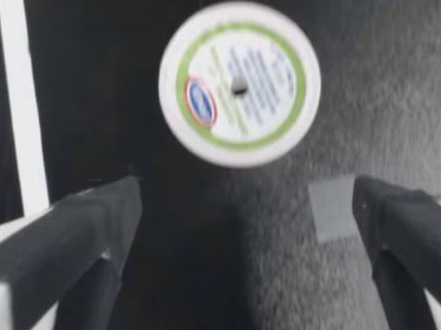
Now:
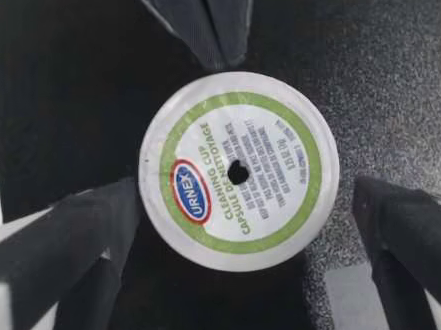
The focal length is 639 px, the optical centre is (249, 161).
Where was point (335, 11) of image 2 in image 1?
out of view
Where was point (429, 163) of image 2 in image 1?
[398, 96]
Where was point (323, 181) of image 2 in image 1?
[307, 95]
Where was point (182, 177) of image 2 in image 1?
[194, 91]
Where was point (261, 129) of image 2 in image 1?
[258, 52]
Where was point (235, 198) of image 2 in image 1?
[236, 108]
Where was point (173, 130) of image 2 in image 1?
[187, 51]
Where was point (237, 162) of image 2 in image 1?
[238, 79]
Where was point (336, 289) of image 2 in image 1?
[318, 197]
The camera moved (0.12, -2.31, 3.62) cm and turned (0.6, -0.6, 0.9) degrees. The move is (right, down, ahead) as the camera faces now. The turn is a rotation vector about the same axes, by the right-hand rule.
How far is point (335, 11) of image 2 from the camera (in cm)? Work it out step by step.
Same point in image 1: out of view, so can't triangulate
Estimated depth ≈ 19.9 cm
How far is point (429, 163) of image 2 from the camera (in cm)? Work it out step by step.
Same point in image 1: (398, 96)
Lens distortion: small
Corrected for the turn = (398, 96) rotated by (-0.6, 0.6, -0.9) degrees = (404, 100)
Disparity in y = 100 - 163 = -63 px
Pixels from centre = 100 - 161 = -61 px
Depth = (focal length × move down - pixels from centre × move ahead) / disparity = (639 × (-2.31) - (-61) × 3.62) / (-63) = (-1476.09 - (-220.82)) / (-63) = -1255.27 / (-63) = 19.9 cm
